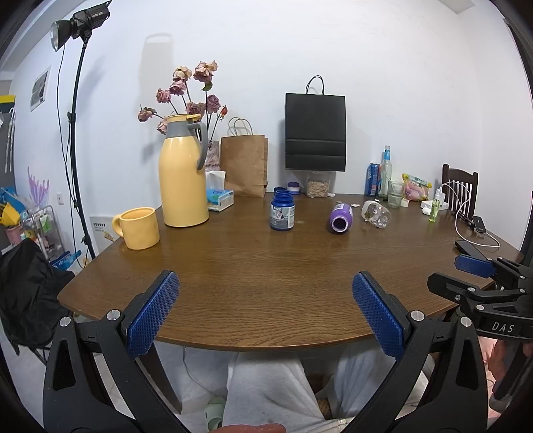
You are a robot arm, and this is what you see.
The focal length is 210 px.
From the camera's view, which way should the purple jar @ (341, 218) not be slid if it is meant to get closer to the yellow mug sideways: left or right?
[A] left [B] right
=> [B]
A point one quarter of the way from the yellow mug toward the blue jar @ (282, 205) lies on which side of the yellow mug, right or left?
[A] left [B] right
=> [B]
